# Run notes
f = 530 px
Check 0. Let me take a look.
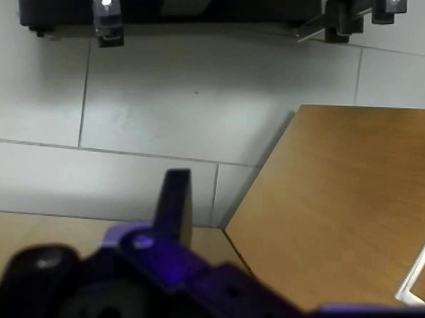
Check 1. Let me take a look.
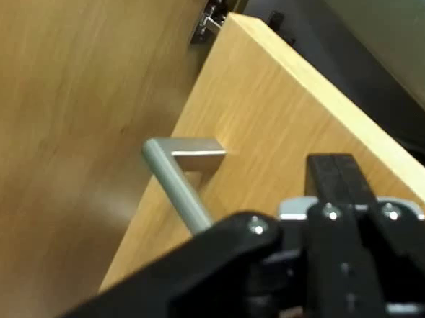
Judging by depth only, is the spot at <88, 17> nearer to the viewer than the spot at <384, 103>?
yes
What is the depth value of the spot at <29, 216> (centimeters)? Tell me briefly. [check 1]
52.6cm.
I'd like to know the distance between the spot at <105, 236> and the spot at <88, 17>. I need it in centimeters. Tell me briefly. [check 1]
About 33.6cm.
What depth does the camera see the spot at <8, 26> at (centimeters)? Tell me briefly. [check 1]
Somewhere near 36.1cm.
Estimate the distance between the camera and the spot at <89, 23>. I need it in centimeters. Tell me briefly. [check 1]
Depth: 41.3cm.
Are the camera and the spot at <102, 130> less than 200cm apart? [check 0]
yes
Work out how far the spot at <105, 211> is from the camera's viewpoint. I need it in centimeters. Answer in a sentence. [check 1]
Its depth is about 63.0cm.
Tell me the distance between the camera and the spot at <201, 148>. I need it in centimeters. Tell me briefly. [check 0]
Somewhere near 104.6cm.
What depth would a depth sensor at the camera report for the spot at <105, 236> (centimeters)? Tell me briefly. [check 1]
67.0cm.
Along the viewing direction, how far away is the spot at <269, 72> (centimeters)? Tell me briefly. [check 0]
About 105.5cm from the camera.
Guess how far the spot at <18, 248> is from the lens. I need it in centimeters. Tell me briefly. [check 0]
Roughly 74.0cm from the viewpoint.
